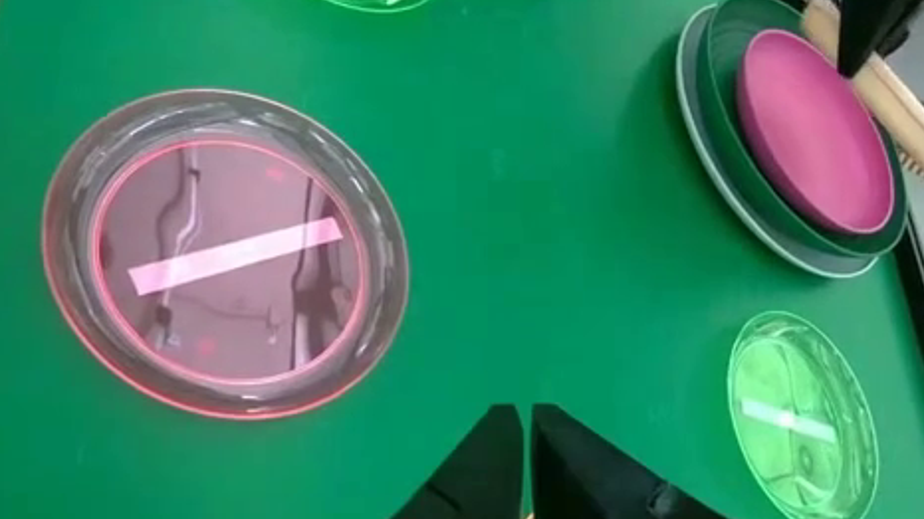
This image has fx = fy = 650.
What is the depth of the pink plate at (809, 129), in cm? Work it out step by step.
Real span ~ 18.6 cm
Opposite edges: (750, 44), (875, 230)
Apparent span = sqrt((875 - 750)**2 + (230 - 44)**2) = 224 px
Distance from the camera = focal length * real span / apparent span = 650 * 18.6 / 224 = 54.0 cm
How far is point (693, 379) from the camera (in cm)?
42.2
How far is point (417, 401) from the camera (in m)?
0.32
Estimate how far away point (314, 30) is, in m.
0.36
